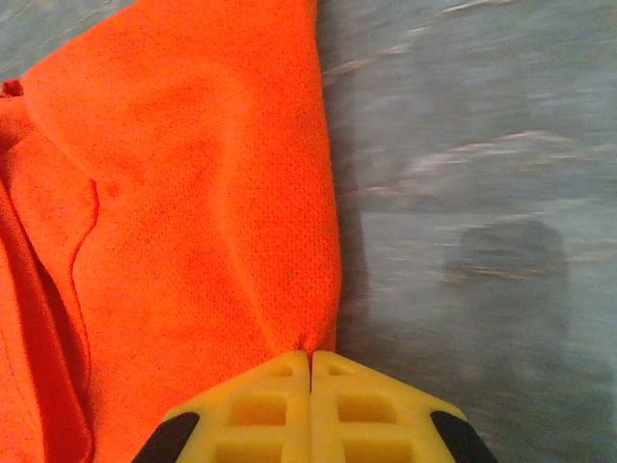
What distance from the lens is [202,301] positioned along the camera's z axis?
0.397 feet

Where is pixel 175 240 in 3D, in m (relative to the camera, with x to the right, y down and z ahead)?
(-0.046, 0.004, 0.127)

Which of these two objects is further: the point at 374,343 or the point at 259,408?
the point at 374,343

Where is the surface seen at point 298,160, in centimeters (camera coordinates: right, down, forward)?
(-0.4, -1.9, 10.5)

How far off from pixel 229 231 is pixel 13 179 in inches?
5.08

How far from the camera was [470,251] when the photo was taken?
0.314 ft

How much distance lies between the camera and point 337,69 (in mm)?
116

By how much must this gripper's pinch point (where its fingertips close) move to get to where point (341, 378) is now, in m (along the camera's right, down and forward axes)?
(0.006, -0.005, -0.018)

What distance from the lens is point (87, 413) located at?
0.475 feet

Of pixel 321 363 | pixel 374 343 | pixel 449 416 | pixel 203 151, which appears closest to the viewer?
pixel 449 416

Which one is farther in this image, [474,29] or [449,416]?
[474,29]

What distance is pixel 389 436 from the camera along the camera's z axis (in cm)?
5.8

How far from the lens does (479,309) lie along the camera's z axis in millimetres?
94

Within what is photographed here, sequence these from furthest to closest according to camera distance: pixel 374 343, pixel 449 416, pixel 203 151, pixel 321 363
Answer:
1. pixel 203 151
2. pixel 374 343
3. pixel 321 363
4. pixel 449 416

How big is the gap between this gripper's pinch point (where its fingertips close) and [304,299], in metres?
0.018

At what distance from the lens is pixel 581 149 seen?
87 mm

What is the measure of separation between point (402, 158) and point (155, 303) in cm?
9.4

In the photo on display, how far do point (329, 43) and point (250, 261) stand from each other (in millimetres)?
72

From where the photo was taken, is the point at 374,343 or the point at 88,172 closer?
the point at 374,343

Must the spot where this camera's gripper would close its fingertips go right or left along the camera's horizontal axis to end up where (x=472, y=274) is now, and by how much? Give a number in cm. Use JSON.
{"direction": "right", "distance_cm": 4.0}

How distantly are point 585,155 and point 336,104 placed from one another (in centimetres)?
6.6

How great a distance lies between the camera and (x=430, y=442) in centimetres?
5.6

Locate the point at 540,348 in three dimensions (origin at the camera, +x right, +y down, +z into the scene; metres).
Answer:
(0.053, 0.028, 0.087)

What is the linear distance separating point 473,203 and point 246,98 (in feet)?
0.231

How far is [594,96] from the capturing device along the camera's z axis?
0.087 meters

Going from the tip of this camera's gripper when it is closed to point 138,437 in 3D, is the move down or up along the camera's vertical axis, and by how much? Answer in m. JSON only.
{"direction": "down", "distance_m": 0.038}

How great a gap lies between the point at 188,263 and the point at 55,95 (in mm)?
91
